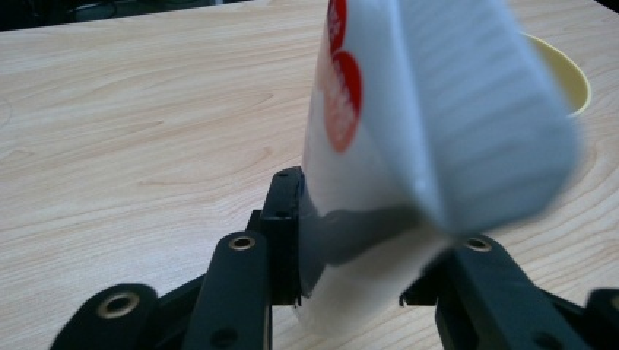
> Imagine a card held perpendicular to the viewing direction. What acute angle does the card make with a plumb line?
54°
